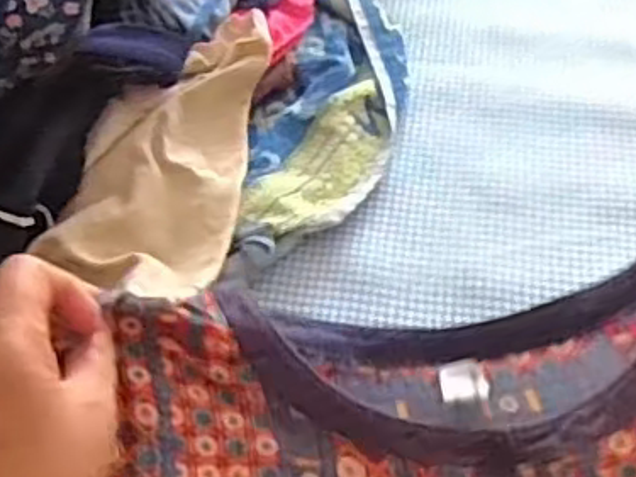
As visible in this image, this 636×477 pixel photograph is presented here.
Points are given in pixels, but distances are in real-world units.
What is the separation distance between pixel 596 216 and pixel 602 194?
0.051ft

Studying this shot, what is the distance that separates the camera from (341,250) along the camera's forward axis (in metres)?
0.524

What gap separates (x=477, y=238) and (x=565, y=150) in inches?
3.23

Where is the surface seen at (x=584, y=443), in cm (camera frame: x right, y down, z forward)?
(11.1, 8.5, 41.0)

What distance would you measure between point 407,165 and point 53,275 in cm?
23.8

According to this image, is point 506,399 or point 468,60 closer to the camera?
point 506,399

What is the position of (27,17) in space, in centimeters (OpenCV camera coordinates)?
(-14.3, -10.9, 47.3)

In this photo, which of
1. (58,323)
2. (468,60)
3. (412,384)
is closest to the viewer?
(58,323)

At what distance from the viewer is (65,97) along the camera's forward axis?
1.628ft

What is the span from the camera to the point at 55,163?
0.485m

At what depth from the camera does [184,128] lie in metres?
0.542

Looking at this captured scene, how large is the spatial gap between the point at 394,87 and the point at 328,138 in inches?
2.50

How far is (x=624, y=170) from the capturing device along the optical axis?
55.2 centimetres

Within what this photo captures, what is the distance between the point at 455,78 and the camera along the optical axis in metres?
0.606

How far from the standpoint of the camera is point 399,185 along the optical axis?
1.811ft

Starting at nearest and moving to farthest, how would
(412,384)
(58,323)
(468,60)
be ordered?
(58,323) < (412,384) < (468,60)

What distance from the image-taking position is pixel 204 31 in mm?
580

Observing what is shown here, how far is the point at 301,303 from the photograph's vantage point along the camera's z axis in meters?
0.497

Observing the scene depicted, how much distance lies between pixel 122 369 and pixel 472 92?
0.293m

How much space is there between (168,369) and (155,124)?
6.15 inches

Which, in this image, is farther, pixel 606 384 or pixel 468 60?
pixel 468 60

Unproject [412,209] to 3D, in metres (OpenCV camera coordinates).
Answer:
(0.053, -0.017, 0.545)
